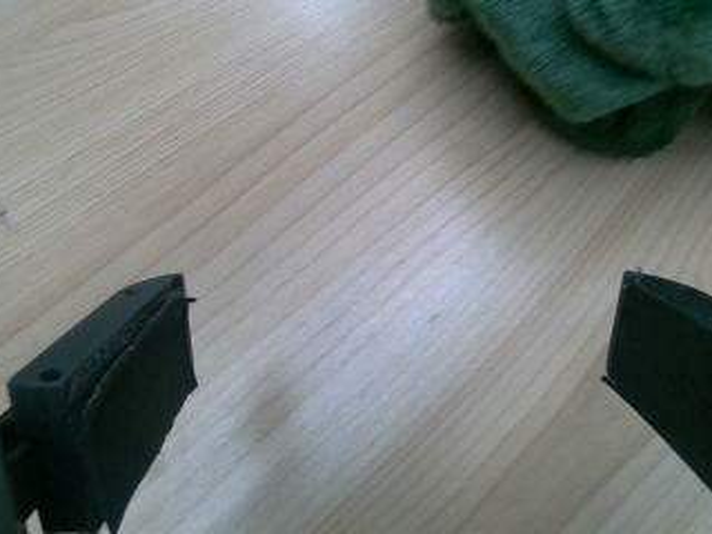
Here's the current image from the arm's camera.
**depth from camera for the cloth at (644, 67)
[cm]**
approx. 13.3 cm

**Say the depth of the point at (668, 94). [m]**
approx. 0.138 m

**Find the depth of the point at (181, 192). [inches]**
approx. 6.3 in

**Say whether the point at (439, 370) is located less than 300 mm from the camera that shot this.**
yes

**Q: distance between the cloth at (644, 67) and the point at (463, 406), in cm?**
approx. 10.5 cm

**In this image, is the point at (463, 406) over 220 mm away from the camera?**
no

